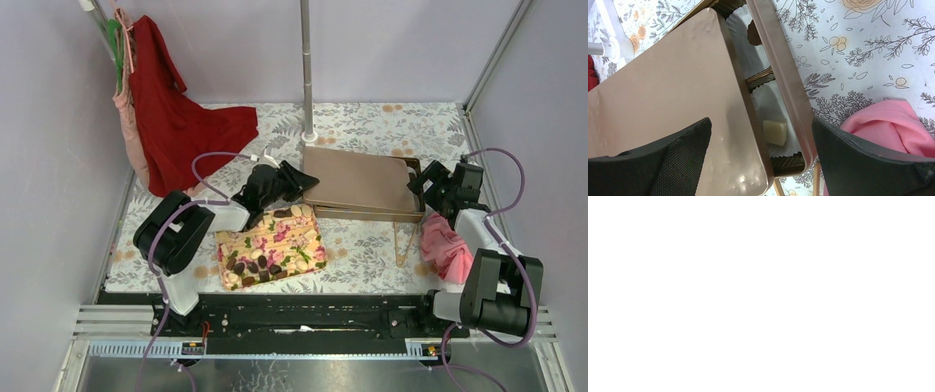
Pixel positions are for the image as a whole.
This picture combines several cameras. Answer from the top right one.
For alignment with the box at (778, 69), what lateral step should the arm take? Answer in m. 0.016 meters right, approximately.
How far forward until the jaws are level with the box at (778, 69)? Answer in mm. Approximately 50 millimeters.
